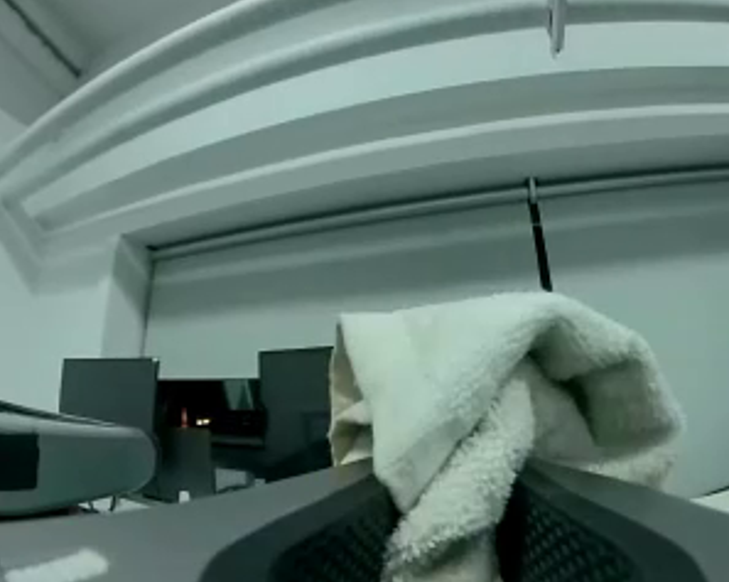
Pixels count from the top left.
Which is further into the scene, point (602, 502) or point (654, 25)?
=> The more distant is point (654, 25).
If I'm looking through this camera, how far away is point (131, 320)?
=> About 1198 mm from the camera.
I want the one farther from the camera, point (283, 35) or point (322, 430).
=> Point (283, 35), I'd say.
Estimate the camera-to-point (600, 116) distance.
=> It's roughly 684 mm from the lens.
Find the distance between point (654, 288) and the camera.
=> Close to 681 mm.
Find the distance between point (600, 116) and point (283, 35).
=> Estimated: 751 mm.
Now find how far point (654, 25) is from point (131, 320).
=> About 1727 mm apart.
